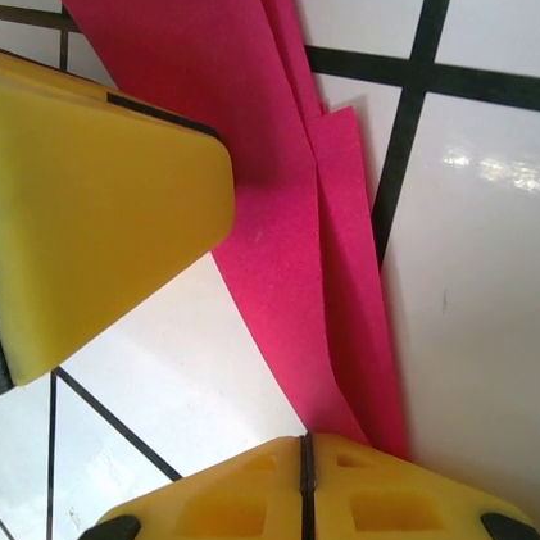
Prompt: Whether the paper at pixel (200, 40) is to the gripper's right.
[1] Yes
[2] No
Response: 2

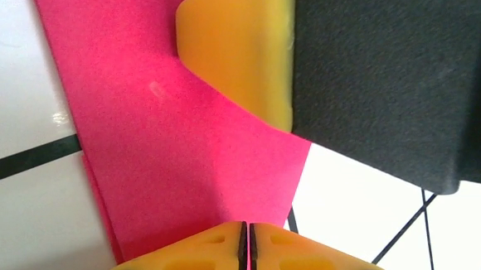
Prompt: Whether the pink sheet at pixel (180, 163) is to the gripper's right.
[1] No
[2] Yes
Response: 1

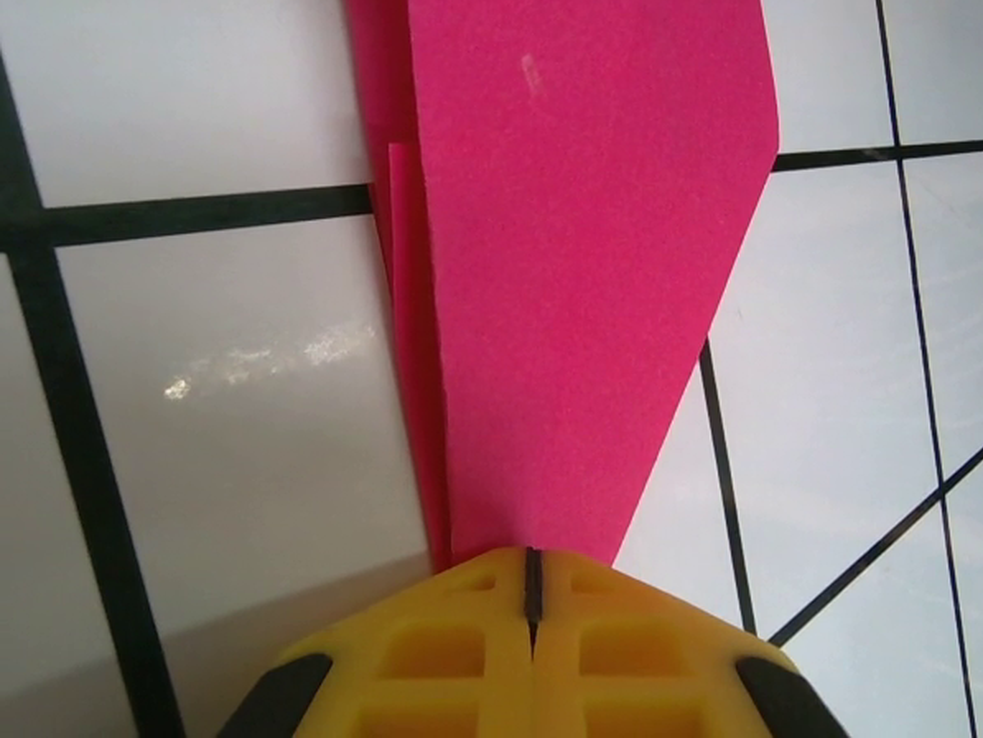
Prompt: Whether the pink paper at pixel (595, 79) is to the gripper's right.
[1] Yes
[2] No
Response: 1

